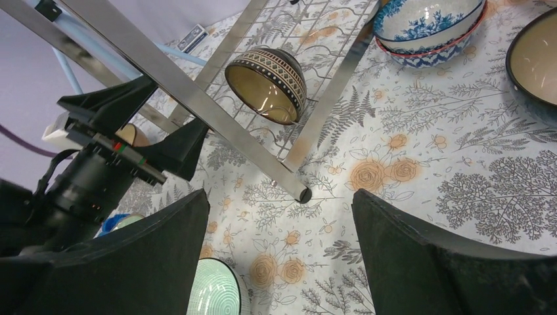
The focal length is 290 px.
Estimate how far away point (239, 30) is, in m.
0.539
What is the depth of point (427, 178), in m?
0.302
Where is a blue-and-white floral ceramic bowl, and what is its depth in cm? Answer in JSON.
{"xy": [418, 25], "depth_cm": 36.7}
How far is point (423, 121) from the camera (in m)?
0.334
